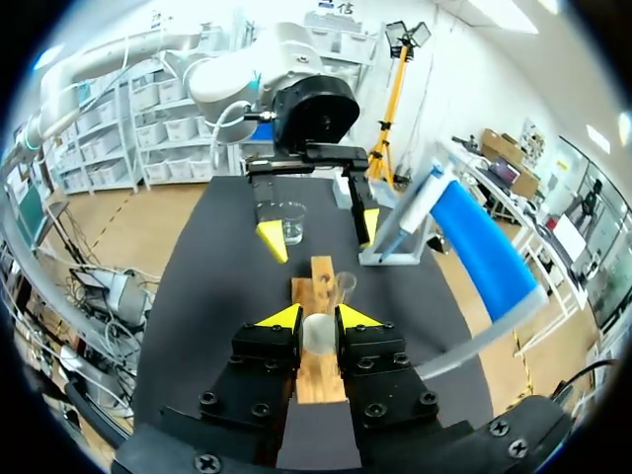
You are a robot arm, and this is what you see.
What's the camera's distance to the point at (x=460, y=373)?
about 275 mm

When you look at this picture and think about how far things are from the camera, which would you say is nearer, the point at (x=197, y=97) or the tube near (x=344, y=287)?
the tube near (x=344, y=287)

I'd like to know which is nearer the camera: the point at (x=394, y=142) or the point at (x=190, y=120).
the point at (x=190, y=120)

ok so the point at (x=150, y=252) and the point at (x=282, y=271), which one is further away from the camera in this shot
the point at (x=150, y=252)

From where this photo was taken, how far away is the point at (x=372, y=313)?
about 383 mm

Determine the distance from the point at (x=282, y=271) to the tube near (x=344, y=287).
about 270 mm

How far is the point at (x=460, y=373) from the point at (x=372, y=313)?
about 247 mm

